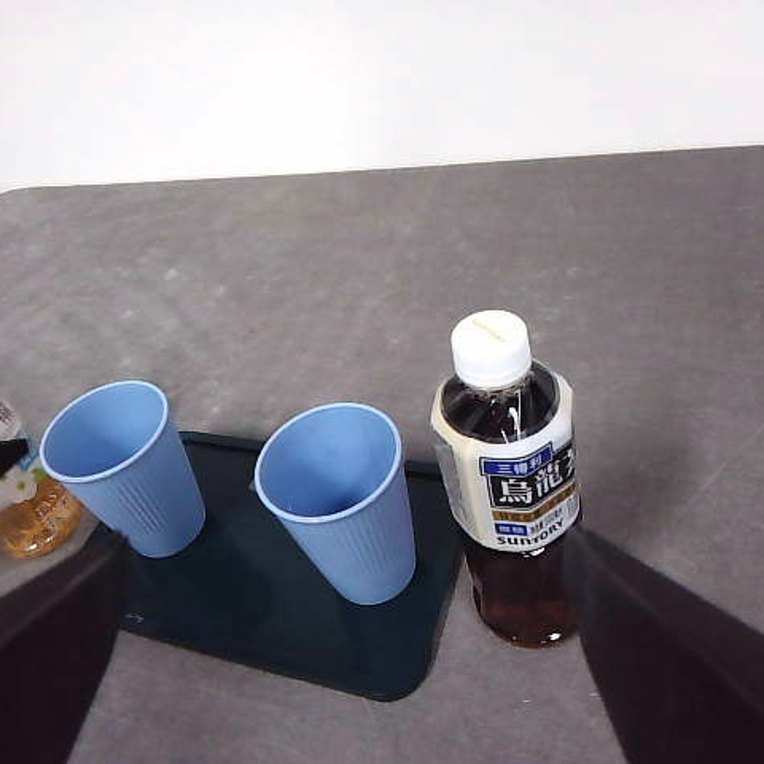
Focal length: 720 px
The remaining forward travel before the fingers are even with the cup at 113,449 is 13.2 in.
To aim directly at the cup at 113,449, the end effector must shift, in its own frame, down.
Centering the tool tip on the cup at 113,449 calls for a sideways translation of 6.2 in left.
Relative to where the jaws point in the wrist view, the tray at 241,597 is 8.9 in down.
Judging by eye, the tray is 18.2 in from the camera.
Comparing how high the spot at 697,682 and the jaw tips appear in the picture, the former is lower.
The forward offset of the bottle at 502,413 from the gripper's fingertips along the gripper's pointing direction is 6.5 in.
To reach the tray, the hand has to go left.
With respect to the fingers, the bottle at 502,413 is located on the right.
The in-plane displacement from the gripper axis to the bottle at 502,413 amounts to 2.5 in right and 1.9 in down.
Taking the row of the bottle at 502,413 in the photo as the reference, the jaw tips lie below it.
